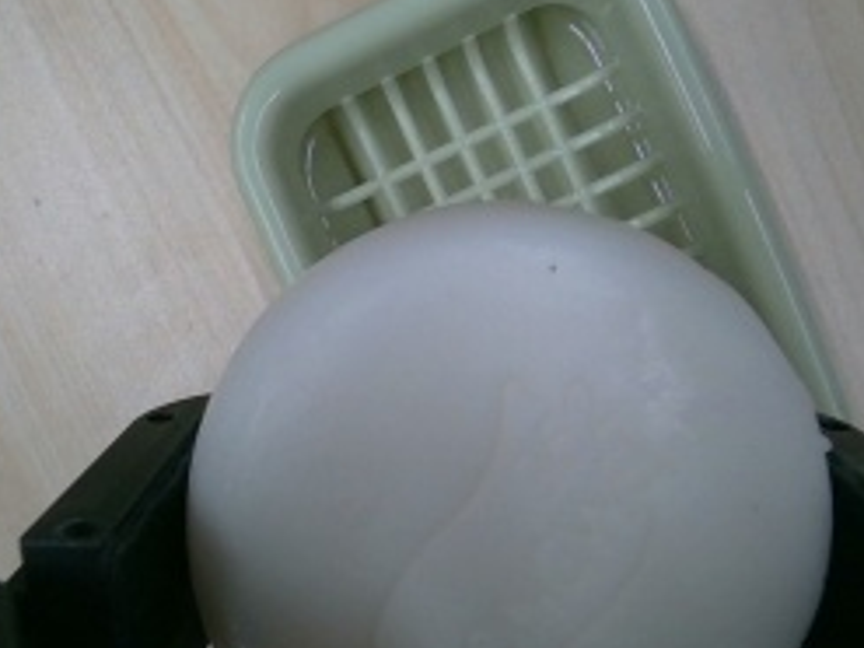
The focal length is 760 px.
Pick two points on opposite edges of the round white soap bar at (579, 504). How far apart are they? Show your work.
True size ≈ 6.2 cm
Edge pixels: (190, 504), (827, 504)
Size in the image = 827 − 190 = 637 px
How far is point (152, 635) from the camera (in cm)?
7.3
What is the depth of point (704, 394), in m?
0.067
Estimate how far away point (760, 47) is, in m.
0.159
